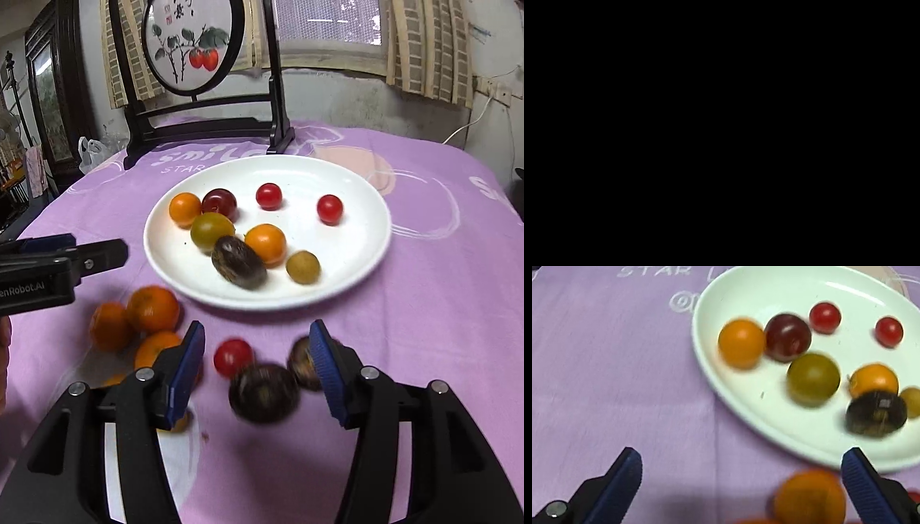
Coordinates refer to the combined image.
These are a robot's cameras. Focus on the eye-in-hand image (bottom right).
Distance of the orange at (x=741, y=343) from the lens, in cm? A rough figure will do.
21 cm.
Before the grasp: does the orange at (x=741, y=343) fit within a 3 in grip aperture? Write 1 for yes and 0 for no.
1
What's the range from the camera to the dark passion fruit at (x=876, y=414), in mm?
181 mm.
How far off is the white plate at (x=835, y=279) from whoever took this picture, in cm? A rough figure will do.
32 cm.
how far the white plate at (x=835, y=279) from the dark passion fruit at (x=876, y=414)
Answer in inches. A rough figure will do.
8 in.
